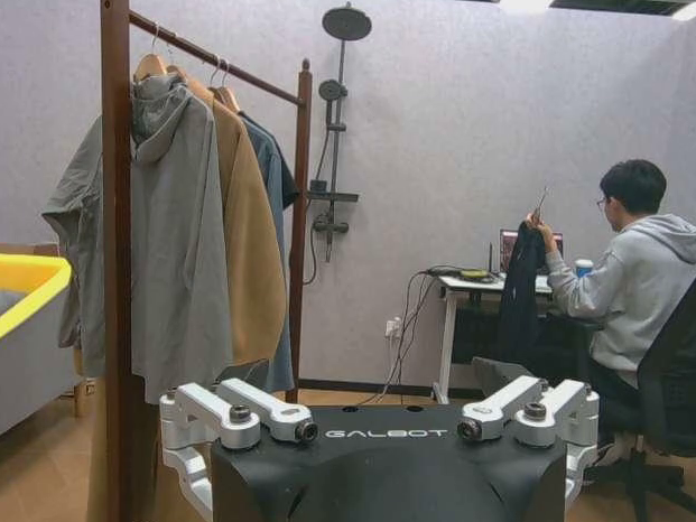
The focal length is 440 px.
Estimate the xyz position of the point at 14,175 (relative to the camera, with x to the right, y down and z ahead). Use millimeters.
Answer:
(-1793, -460, 2356)

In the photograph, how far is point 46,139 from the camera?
2.34 m

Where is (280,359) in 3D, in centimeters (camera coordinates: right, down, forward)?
(-16.2, 23.7, 106.3)

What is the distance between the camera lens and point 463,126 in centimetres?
236.1

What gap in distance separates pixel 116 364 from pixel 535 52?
242.3 centimetres

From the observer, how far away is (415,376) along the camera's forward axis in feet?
8.21

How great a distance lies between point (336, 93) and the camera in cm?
216.2

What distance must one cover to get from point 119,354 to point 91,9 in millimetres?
2163

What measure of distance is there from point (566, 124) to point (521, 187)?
15.96 inches

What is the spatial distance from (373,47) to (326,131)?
1.636 feet

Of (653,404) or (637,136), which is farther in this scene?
(637,136)

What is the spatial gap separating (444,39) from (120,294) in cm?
210.3

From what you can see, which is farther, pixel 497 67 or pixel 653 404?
pixel 497 67

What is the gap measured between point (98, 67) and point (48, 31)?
0.973ft

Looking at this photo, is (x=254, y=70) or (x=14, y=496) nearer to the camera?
(x=14, y=496)

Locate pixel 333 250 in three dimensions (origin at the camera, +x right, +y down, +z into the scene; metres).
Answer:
(-0.080, -0.057, 2.432)

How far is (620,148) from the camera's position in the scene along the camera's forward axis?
237.7 centimetres

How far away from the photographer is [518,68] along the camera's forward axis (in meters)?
2.33

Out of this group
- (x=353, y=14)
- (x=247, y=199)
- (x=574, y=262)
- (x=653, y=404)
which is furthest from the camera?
(x=574, y=262)

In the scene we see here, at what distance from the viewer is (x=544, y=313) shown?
6.333 feet

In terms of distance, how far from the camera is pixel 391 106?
2348 mm

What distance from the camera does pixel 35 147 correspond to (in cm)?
234.1

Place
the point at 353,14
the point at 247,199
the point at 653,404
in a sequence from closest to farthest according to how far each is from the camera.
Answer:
the point at 247,199 → the point at 653,404 → the point at 353,14
